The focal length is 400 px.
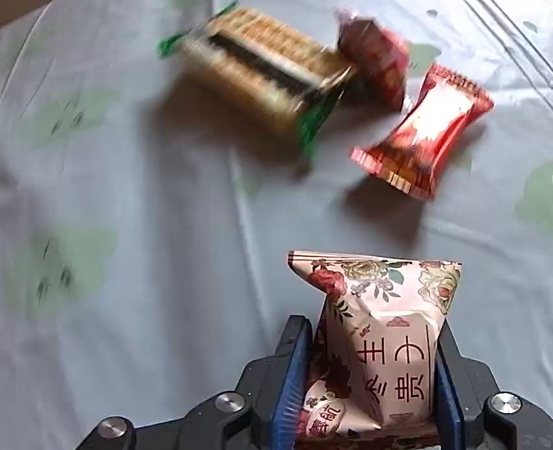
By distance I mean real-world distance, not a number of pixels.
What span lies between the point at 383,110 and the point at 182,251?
0.109 metres

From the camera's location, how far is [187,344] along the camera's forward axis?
134 millimetres

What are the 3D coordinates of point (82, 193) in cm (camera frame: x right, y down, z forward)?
(-9.3, -1.4, 17.2)

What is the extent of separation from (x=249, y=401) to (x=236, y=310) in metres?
0.059

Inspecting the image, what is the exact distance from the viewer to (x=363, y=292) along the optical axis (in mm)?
99

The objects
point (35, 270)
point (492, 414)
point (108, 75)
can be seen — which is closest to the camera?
point (492, 414)

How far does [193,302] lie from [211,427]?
0.239 ft

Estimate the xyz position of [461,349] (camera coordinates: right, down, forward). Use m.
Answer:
(0.062, 0.043, 0.121)

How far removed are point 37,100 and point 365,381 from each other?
0.247m

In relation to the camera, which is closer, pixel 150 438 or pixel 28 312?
pixel 150 438

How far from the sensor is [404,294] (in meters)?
0.097

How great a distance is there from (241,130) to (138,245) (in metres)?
0.068

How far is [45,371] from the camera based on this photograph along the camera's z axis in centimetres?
13.4

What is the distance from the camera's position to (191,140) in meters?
0.179

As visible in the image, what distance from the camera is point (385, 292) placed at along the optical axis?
9.8 cm

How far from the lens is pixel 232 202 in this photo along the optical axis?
0.159 meters

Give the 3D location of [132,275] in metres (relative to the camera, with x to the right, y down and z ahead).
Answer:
(-0.057, 0.019, 0.150)

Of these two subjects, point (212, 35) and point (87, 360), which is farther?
point (212, 35)

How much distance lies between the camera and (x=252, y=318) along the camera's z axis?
0.445 ft

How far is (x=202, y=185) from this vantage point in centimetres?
16.6

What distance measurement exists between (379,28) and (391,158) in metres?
0.062

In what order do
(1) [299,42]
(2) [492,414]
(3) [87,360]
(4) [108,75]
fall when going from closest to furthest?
(2) [492,414]
(3) [87,360]
(1) [299,42]
(4) [108,75]

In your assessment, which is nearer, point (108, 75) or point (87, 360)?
point (87, 360)
